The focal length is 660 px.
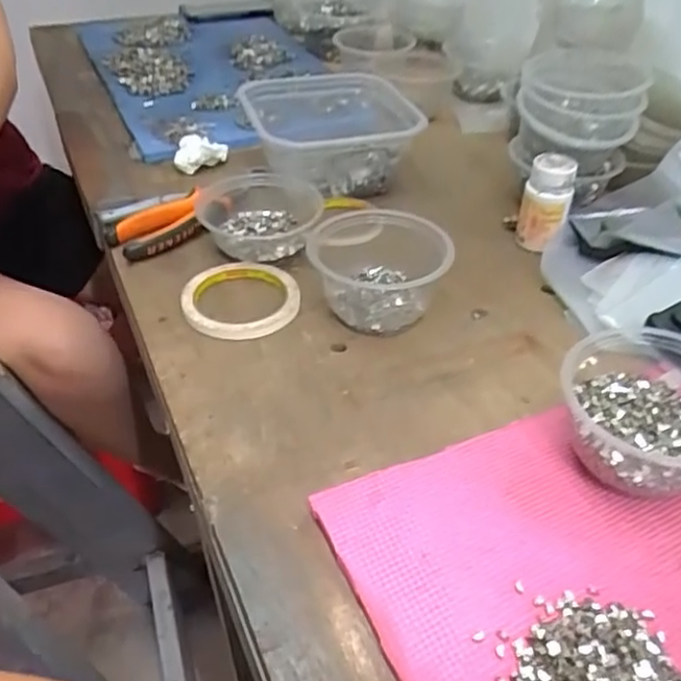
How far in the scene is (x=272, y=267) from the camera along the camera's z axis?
1.952ft

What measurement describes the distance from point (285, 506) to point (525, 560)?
14.9cm

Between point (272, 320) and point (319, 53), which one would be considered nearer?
point (272, 320)

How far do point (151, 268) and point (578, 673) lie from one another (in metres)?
0.47

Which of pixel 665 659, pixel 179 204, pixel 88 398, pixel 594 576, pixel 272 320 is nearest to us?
pixel 665 659

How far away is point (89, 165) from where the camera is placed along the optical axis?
0.79 metres

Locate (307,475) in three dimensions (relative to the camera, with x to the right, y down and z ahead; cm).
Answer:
(-2.2, 8.9, 43.3)

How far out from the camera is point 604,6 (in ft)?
2.29

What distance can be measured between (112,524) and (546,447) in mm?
665

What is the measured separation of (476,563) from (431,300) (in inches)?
10.08

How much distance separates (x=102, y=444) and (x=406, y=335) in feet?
1.68

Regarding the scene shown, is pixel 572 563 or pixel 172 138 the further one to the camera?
pixel 172 138

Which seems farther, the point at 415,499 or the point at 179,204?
the point at 179,204

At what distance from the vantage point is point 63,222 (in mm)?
947

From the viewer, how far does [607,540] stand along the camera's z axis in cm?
38.3

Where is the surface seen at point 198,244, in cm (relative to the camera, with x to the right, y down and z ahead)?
(-13.0, -8.8, 62.0)

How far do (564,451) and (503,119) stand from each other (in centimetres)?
53.5

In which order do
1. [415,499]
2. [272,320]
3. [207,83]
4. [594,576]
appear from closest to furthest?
[594,576]
[415,499]
[272,320]
[207,83]

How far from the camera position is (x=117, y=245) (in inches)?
24.55

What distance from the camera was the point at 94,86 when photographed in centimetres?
93.5

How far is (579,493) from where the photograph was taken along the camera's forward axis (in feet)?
1.34

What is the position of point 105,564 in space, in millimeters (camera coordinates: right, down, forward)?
(-346, 332, 980)

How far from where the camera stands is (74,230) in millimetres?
954
